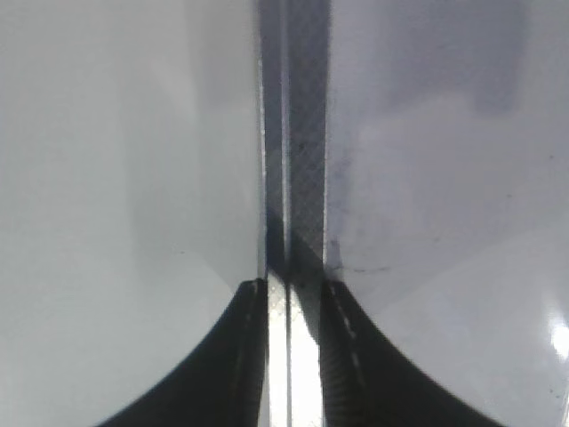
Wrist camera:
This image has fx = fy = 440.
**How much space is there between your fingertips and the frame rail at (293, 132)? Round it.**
It's 0.05m.

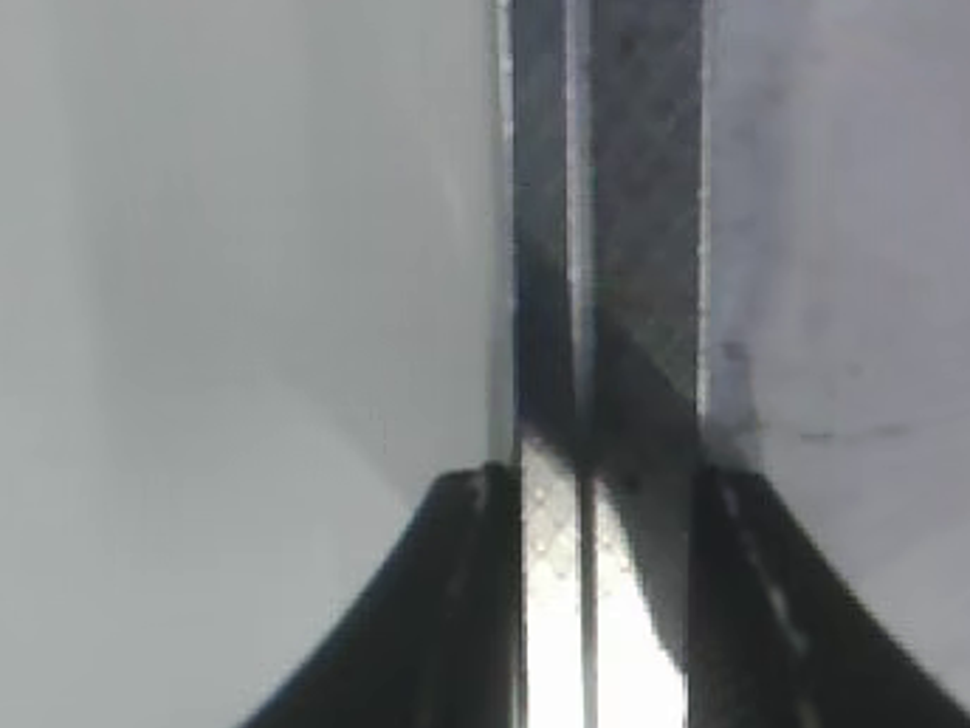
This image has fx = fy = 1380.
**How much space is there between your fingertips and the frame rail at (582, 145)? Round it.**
It's 0.04m.

